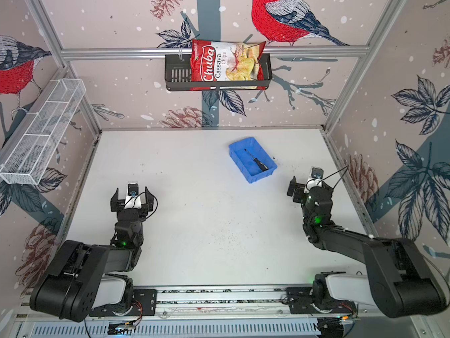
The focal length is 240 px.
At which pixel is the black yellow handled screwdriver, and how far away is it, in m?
(263, 167), 1.053 m
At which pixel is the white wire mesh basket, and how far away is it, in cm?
(26, 165), 70.8 cm
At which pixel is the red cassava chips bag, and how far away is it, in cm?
(210, 60), 89.1 cm
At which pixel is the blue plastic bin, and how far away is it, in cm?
(243, 152), 112.6 cm
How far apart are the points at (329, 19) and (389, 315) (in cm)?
89.8
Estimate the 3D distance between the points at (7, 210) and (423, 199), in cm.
124.6
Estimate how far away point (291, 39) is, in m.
0.930
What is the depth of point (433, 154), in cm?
70.2
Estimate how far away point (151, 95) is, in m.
1.131
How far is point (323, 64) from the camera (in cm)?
101.0
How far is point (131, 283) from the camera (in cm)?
68.5
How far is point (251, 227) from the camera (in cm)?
90.5
